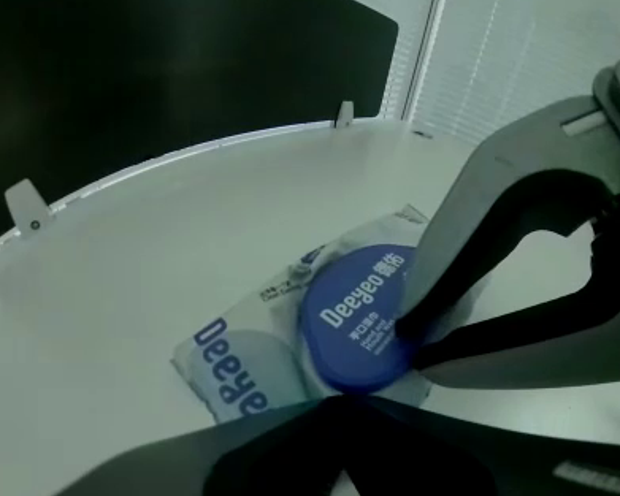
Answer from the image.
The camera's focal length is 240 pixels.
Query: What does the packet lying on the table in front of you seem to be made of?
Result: Thin, flexible plastic
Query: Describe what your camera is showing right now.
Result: A gripper is at the blue lid of a Deeyeo packet lying on a white table, with a dark panel clamped along the table's far edge and window blinds behind.
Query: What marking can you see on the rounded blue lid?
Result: It has white printed lettering, including the brand name "Deeyeo" and some Chinese characters.
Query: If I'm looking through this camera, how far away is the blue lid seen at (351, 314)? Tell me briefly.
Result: Looks like 11.1cm.
